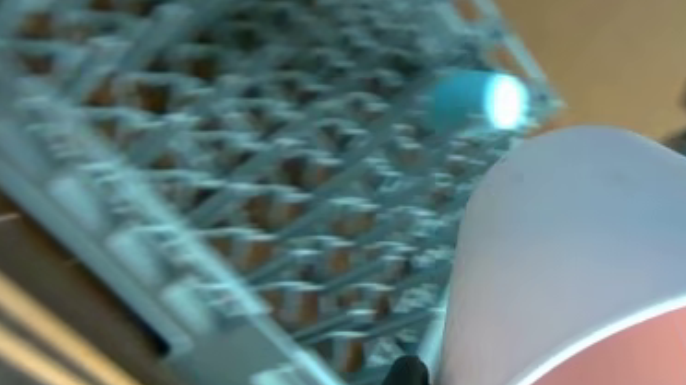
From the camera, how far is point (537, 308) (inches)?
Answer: 2.8
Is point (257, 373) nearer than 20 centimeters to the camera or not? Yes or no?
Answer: No
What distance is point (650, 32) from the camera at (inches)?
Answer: 29.3
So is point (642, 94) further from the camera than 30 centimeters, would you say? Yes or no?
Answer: Yes
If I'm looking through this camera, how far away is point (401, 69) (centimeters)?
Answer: 63.6
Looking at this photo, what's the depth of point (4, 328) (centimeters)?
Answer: 34.0
